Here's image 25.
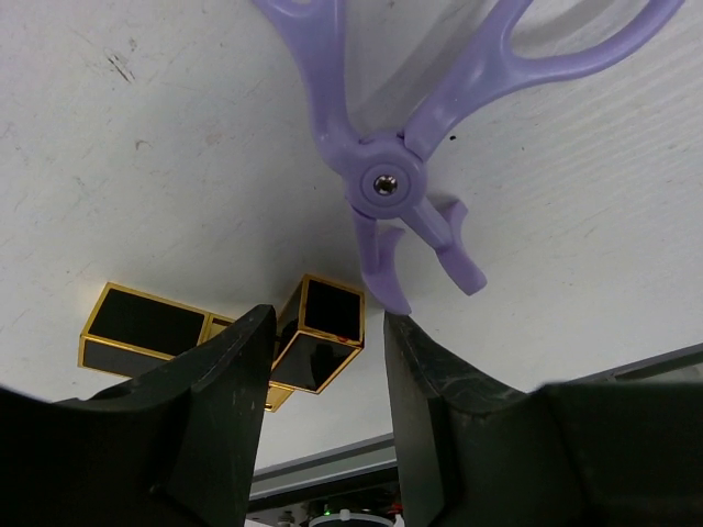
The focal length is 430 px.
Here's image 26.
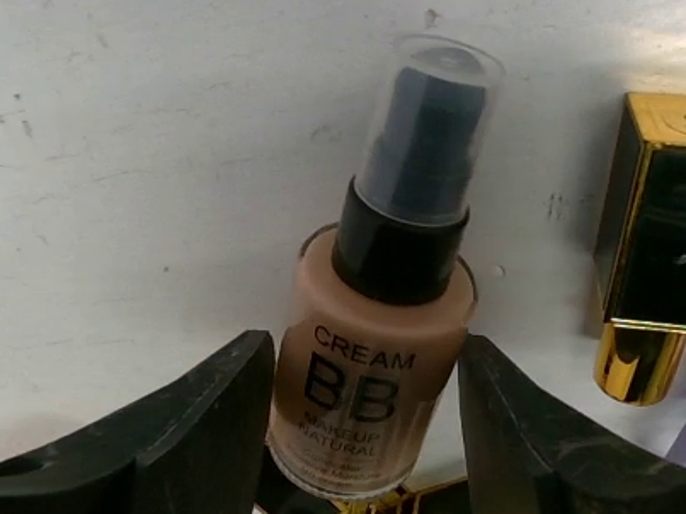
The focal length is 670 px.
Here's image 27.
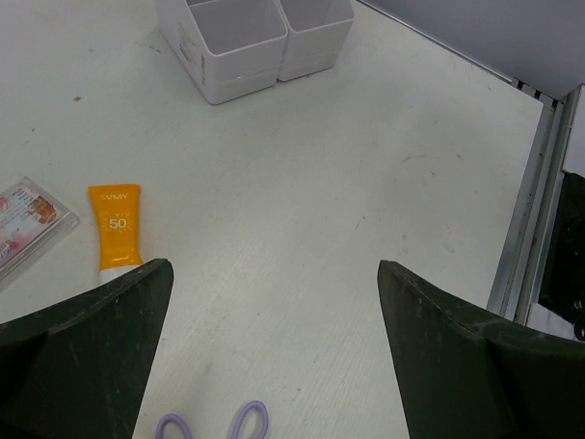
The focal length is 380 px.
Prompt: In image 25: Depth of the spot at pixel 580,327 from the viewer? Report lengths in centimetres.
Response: Approx. 16.3 cm.

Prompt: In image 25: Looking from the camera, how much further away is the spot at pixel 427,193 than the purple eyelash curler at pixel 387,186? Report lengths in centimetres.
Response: Approx. 2.3 cm.

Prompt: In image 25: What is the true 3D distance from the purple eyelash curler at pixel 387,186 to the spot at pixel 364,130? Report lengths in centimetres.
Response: Approx. 1.7 cm.

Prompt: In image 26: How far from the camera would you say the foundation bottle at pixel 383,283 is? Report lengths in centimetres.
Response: Approx. 11.8 cm.

